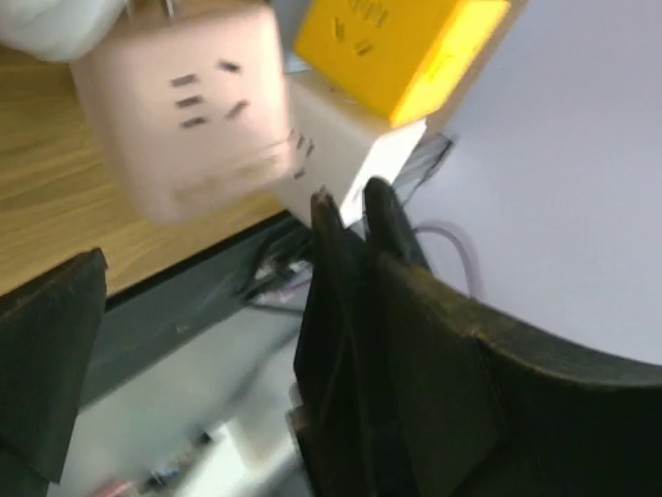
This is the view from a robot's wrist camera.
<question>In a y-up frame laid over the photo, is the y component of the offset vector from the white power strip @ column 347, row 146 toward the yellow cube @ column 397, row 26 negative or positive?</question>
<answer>positive</answer>
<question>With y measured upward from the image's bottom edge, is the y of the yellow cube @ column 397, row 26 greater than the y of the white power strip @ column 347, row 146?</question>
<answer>yes</answer>
